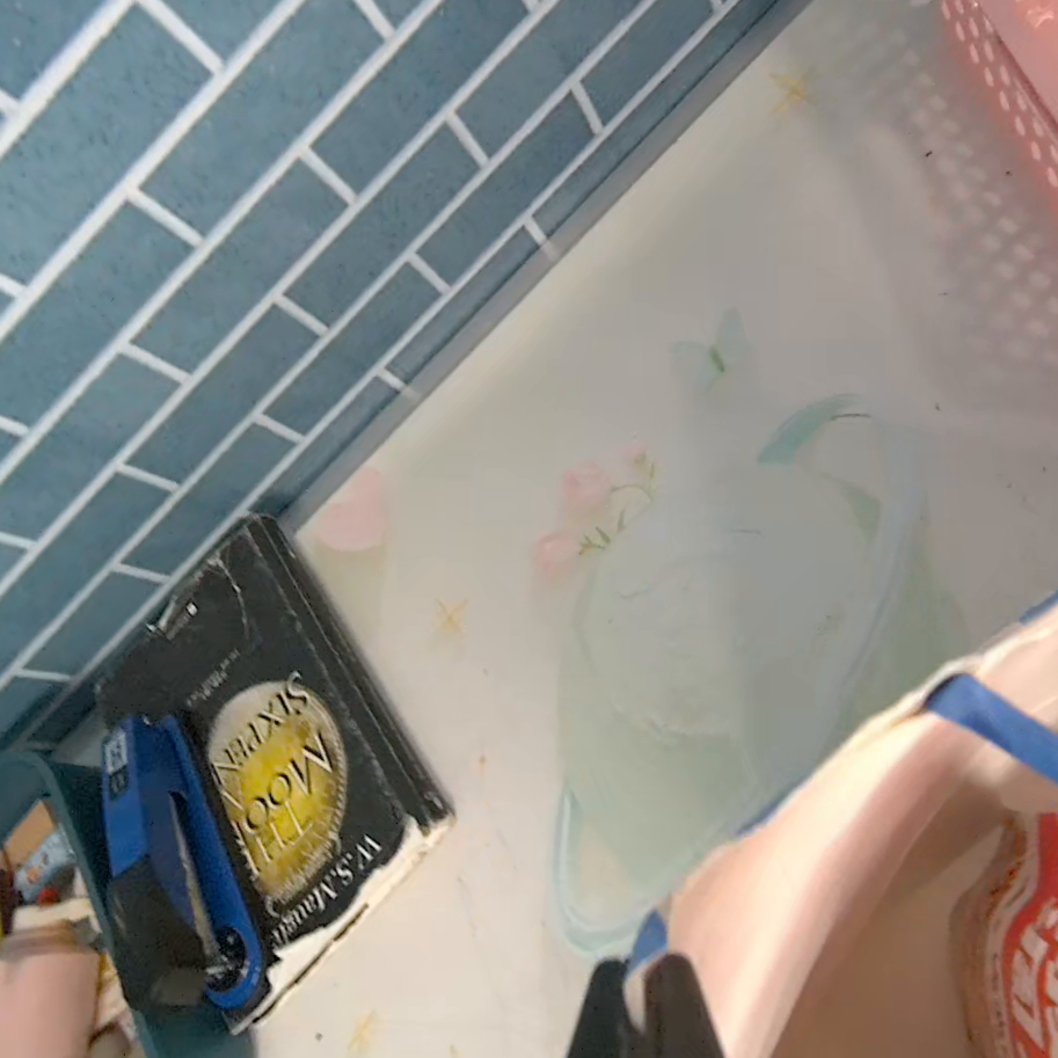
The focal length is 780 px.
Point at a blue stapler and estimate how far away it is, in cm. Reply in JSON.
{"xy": [184, 916], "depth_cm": 36.9}
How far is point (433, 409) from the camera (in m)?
0.46
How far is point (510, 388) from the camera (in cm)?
44.7
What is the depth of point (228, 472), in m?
0.46
